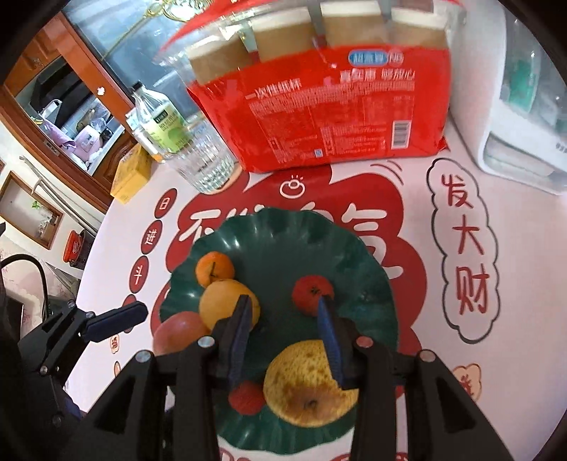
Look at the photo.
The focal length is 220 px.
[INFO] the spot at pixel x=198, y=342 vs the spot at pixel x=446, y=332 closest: The spot at pixel x=198, y=342.
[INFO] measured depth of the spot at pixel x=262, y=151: 24 cm.
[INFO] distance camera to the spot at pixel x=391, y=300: 15 cm.
